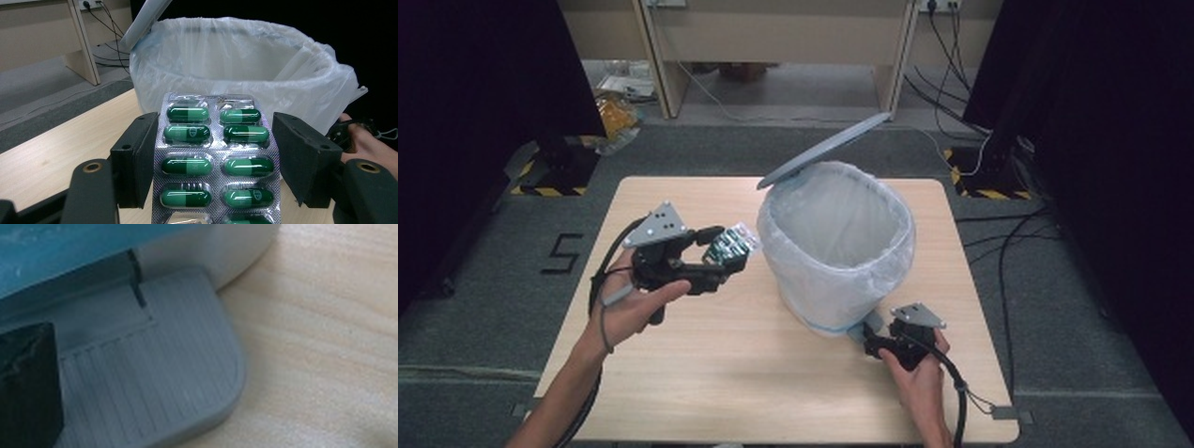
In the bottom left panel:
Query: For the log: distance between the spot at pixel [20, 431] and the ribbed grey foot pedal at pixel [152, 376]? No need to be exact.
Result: Approximately 0.04 m.
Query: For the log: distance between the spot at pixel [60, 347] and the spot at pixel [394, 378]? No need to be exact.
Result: Approximately 0.08 m.
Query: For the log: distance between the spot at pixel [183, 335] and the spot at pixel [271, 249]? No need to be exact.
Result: Approximately 0.05 m.
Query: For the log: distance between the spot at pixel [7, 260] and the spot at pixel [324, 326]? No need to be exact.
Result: Approximately 0.08 m.
